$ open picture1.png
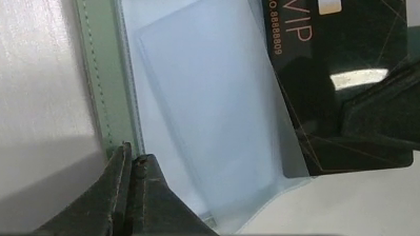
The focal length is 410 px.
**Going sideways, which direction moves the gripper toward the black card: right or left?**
right

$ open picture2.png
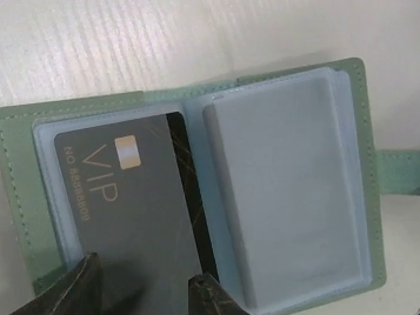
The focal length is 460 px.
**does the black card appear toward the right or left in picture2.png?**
left

